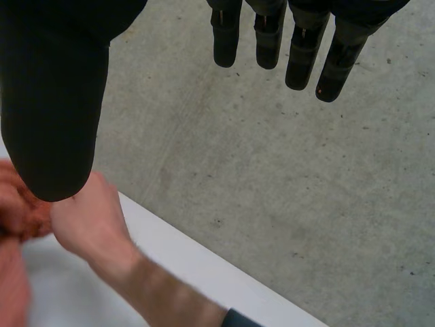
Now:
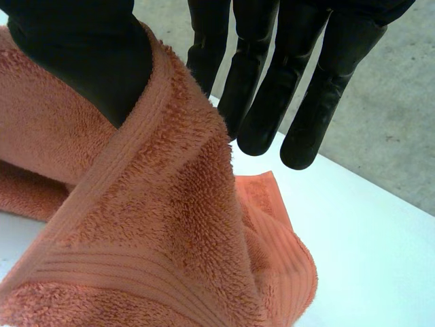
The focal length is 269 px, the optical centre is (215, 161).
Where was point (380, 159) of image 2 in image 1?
[289, 274]
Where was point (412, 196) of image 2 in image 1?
[319, 311]
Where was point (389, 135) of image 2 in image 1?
[295, 252]
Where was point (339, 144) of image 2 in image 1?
[253, 257]
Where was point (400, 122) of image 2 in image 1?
[303, 241]
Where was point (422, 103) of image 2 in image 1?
[318, 226]
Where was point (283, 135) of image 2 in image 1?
[201, 246]
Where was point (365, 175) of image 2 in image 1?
[277, 289]
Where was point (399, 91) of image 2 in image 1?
[300, 214]
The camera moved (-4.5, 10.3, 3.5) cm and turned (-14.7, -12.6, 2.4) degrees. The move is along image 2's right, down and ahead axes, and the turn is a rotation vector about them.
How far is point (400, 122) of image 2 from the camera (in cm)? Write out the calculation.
Same point in image 1: (303, 241)
Lens distortion: small
With the camera's turn undone = (303, 241) rotated by (14.7, 12.6, -2.4) degrees = (372, 169)
Shift in y = 169 − 122 = 47 px
Pixels from centre = 169 − 161 = 8 px
Depth = (focal length × move down − pixels from centre × move ahead) ÷ shift = (269 × 10.3 − 8 × 3.5) ÷ 47 = (2770.7 − 28) ÷ 47 = 2742.7 ÷ 47 = 58.4 cm
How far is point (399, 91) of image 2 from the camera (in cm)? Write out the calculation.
Same point in image 1: (300, 214)
Lens distortion: small
With the camera's turn undone = (300, 214) rotated by (14.7, 12.6, -2.4) degrees = (370, 141)
Shift in y = 141 − 91 = 50 px
Pixels from centre = 141 − 161 = -20 px
Depth = (focal length × move down − pixels from centre × move ahead) ÷ shift = (269 × 10.3 − (-20) × 3.5) ÷ 50 = (2770.7 − (-70)) ÷ 50 = 2840.7 ÷ 50 = 56.8 cm
